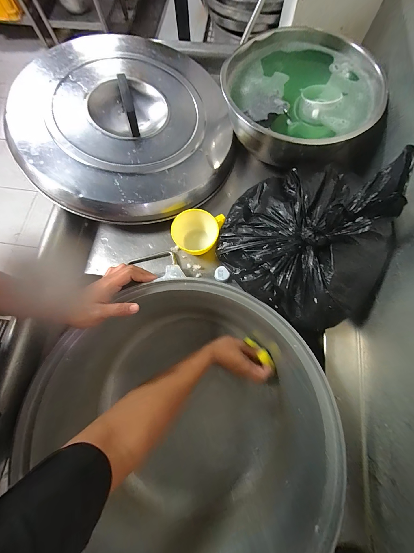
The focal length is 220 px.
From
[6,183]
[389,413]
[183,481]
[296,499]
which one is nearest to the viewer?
[389,413]

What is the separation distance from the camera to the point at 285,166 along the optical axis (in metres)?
0.477

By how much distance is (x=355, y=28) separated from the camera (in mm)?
533

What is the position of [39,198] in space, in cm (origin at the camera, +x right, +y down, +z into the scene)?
(-115.0, -53.5, 149.7)

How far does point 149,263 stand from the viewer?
0.461 m

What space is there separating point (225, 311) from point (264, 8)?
44.34 inches

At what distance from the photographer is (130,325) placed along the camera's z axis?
52.2 cm

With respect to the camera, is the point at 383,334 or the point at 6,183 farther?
the point at 6,183

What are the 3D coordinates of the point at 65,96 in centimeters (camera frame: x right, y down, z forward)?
(-31.0, -39.3, 47.8)

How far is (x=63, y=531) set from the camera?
0.229 m

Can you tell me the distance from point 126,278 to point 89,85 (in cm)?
45.5

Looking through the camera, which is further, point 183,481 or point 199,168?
point 183,481

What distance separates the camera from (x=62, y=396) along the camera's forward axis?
0.404 metres

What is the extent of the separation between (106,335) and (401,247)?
572 mm

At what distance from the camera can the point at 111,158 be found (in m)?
0.430

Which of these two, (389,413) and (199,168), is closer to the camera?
(389,413)

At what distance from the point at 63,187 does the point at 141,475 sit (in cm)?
63.6

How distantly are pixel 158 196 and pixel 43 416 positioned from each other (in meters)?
0.437

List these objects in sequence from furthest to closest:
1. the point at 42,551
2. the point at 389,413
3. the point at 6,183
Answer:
the point at 6,183 → the point at 389,413 → the point at 42,551

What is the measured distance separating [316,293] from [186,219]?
0.889ft

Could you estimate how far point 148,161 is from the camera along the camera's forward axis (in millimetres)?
437

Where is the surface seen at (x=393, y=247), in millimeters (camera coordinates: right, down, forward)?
(305, -47, 357)

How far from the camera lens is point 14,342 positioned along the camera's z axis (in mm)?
363
